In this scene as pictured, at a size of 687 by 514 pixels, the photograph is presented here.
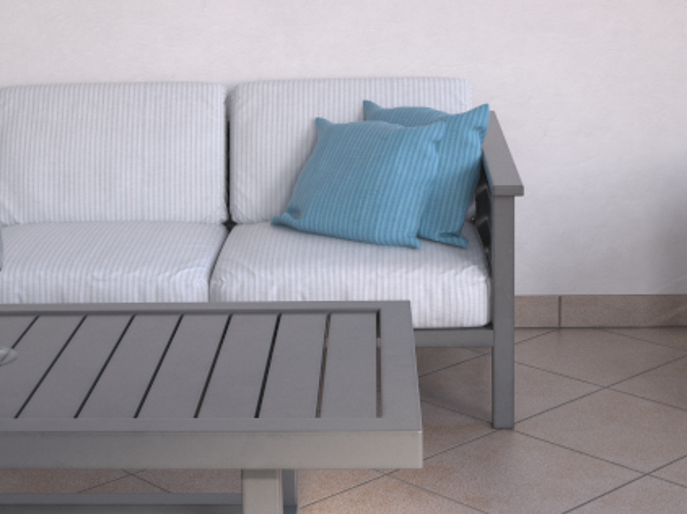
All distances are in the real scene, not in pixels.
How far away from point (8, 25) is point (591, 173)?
172cm

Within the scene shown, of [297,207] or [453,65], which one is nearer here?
[297,207]

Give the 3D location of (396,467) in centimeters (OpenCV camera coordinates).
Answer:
(8, 31, 217)

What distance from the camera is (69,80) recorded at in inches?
162

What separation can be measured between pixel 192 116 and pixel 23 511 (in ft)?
4.65

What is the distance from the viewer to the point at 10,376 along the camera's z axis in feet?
8.02

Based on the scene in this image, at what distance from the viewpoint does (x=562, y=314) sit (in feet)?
14.0

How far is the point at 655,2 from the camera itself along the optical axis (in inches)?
159

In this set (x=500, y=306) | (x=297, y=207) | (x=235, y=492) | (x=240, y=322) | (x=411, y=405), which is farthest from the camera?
(x=297, y=207)

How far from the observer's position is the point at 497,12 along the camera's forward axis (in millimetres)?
4044

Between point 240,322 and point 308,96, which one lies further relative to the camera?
point 308,96

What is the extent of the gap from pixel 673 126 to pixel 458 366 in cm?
93

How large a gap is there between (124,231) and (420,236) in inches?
30.2

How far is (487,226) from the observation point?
3972 mm

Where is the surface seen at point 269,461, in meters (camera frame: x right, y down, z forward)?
(-0.11, 0.30, 2.18)

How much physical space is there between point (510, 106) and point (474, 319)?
91 cm

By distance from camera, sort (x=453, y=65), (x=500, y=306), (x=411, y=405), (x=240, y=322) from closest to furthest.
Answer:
1. (x=411, y=405)
2. (x=240, y=322)
3. (x=500, y=306)
4. (x=453, y=65)

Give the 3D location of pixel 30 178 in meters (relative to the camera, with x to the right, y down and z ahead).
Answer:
(-0.85, -0.21, 3.88)

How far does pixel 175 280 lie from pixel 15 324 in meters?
0.72

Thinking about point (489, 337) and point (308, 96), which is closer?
point (489, 337)

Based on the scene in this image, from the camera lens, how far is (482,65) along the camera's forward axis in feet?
13.4

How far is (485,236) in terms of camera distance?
4.02m

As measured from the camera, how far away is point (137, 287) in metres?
3.42
